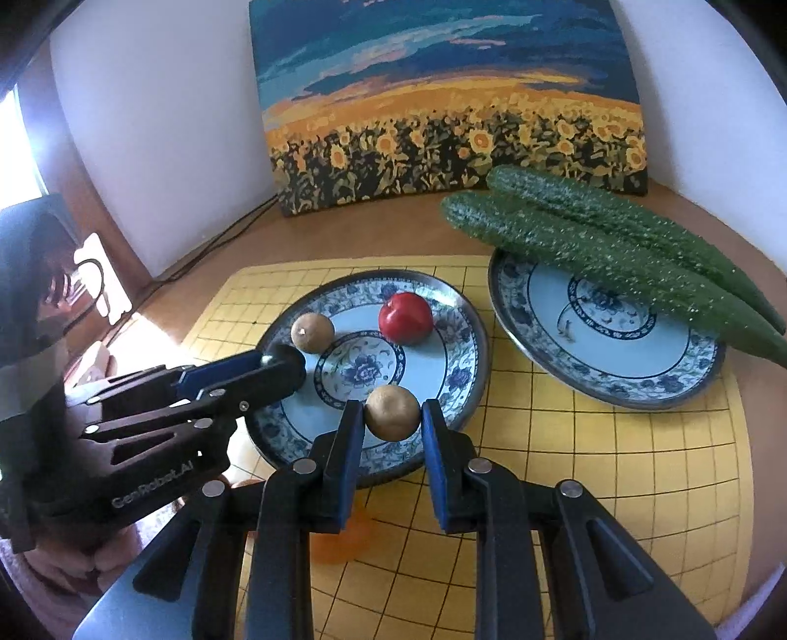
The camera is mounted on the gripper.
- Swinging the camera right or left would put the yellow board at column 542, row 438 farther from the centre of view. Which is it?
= left
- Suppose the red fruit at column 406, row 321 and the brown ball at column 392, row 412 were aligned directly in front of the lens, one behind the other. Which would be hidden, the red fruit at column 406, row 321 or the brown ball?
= the red fruit
